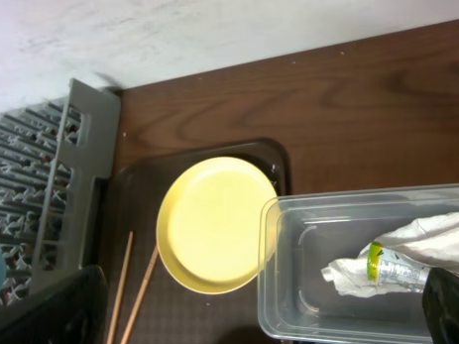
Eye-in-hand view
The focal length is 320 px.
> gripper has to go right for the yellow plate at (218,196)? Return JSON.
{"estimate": false}
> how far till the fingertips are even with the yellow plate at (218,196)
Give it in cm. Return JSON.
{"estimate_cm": 33.8}
